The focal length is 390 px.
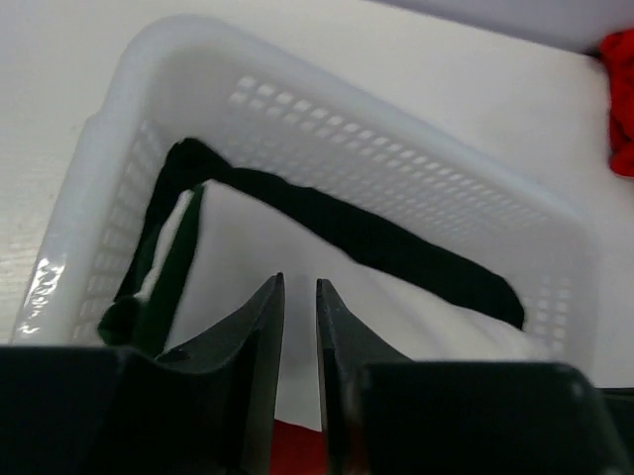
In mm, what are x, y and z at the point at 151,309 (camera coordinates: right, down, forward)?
(-60, 25, 141)

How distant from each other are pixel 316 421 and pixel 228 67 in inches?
7.11

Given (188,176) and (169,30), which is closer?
(169,30)

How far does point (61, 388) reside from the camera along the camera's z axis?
0.105 feet

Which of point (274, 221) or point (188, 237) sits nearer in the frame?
point (188, 237)

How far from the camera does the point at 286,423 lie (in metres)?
0.197

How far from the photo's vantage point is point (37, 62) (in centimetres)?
22.9

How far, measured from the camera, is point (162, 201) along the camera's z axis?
0.700ft

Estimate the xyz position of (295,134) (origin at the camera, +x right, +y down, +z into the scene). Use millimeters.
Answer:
(-12, -62, 227)

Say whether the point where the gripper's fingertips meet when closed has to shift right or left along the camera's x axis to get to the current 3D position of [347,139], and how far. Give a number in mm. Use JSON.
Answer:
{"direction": "right", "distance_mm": 24}

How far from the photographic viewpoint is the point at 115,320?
140 millimetres

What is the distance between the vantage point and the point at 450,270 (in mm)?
294

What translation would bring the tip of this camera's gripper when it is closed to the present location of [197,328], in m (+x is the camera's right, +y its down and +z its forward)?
(-0.044, 0.019, 0.014)

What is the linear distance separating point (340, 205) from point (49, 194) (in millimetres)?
180

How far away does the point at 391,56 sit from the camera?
350 mm

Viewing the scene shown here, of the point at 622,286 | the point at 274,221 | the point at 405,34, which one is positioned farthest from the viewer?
the point at 622,286

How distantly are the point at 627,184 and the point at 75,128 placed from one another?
0.644 meters

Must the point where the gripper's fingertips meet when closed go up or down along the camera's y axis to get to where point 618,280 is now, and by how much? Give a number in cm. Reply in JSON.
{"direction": "down", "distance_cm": 3.6}

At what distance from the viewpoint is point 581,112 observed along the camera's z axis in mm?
484

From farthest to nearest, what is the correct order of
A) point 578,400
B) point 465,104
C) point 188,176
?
point 465,104 > point 188,176 > point 578,400

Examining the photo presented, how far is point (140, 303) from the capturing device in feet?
0.463

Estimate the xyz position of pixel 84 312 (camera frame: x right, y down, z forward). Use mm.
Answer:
(-95, 30, 158)

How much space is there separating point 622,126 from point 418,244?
413mm

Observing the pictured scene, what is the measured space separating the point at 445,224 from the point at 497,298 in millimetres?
76

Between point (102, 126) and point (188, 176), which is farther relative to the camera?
point (188, 176)

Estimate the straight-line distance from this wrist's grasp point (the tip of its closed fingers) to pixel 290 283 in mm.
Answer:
37

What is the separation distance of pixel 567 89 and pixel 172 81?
492mm
